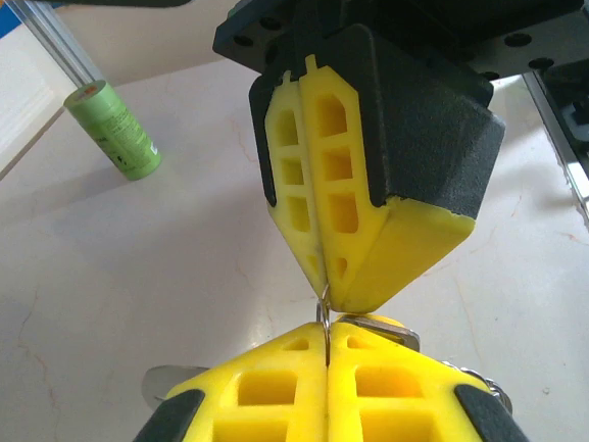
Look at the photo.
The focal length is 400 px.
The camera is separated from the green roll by 40.5 cm.
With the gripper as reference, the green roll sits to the left.
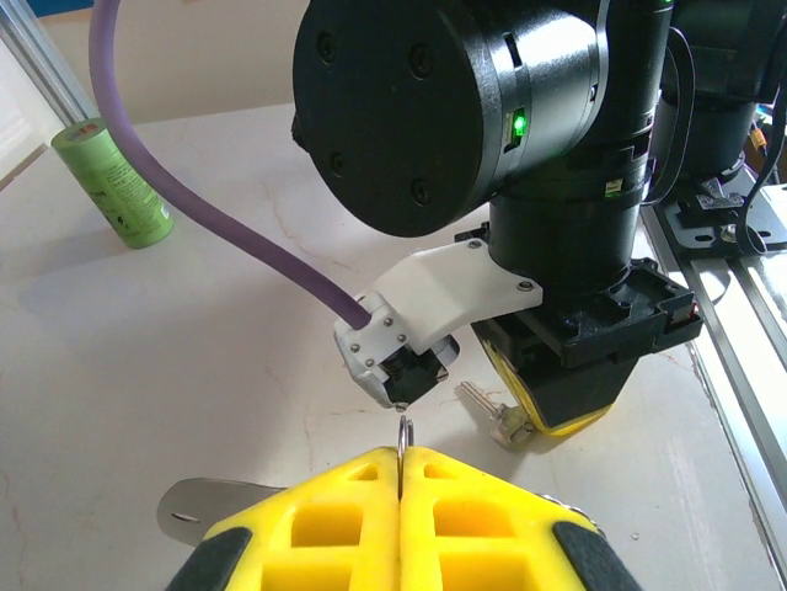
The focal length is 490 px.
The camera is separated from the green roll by 42.4 cm.
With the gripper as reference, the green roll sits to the left.
